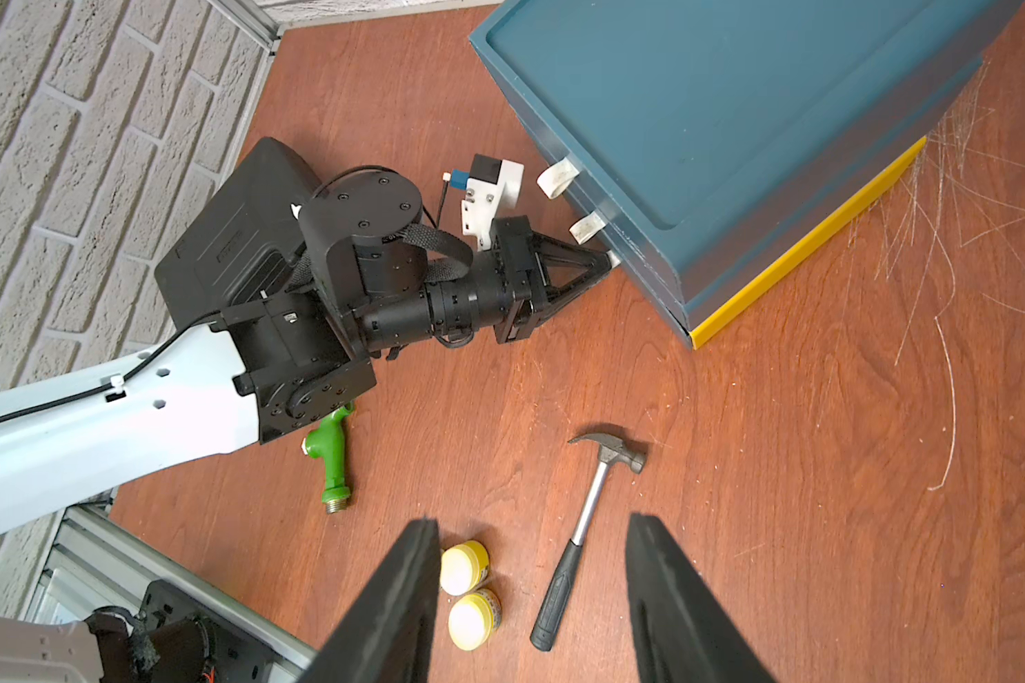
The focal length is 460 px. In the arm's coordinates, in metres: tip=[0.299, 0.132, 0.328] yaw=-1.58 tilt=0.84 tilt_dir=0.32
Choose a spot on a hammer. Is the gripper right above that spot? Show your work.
Hammer: at (615, 452)
Spot straight below the gripper: (667, 471)
Gap right in the image ≈ -0.040 m
Gap up in the image ≈ 0.014 m
Image right, in the arm's axes = (cos(yaw), sin(yaw)) = (cos(-1.58), sin(-1.58)) = (-0.009, -1.000)
Image up, in the arm's axes = (-sin(yaw), cos(yaw)) = (1.000, -0.009)
Move = gap right × image right + gap up × image up = -0.040 × (-0.009, -1.000) + 0.014 × (1.000, -0.009) = (0.014, 0.040) m
Target = tip + move = (0.299, 0.132) + (0.014, 0.040) = (0.313, 0.172) m
Distance to move = √(0.014² + 0.040²) = 0.042 m
Lined up (within 0.02 m)? 0.042 ≥ 0.02, so no
